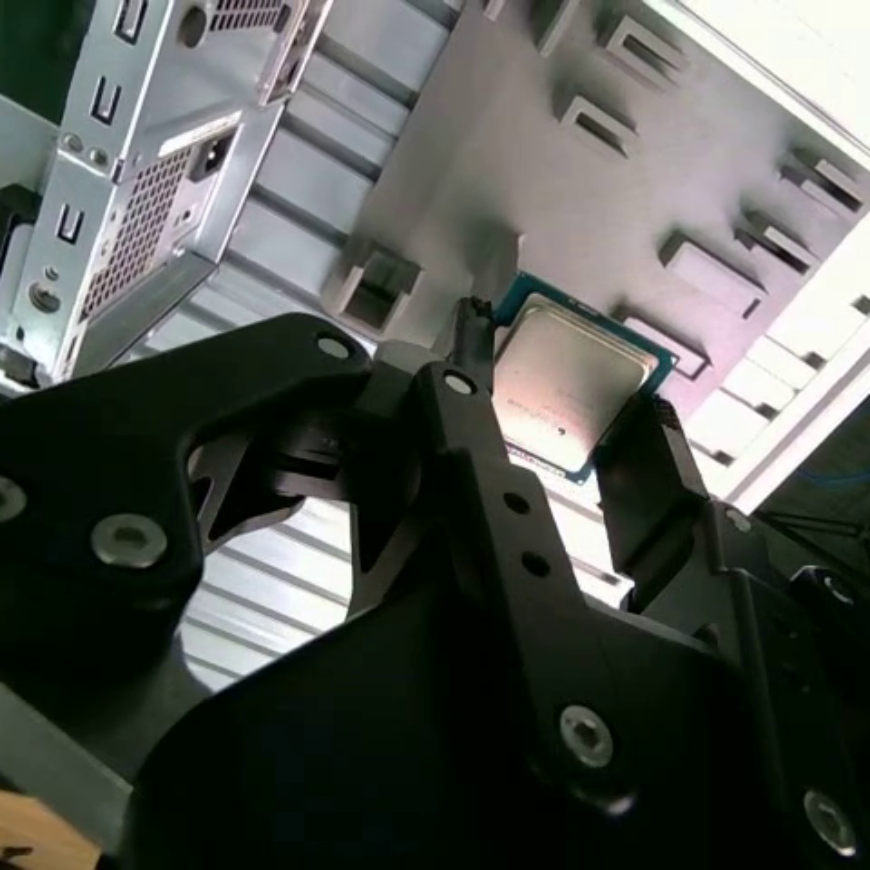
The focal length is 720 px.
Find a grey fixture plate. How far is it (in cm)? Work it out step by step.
Pixel: (493, 164)
Opposite edges: (418, 101), (751, 343)
Span in pixels = sqrt((751 - 418)^2 + (343 - 101)^2) = 412 px
Actual span ≈ 21.4 cm
Distance = focal length * actual span / span in pixels = 720 * 21.4 / 412 = 37.4 cm
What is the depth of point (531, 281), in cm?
13.9
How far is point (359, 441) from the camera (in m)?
0.107
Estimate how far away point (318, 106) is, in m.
0.343
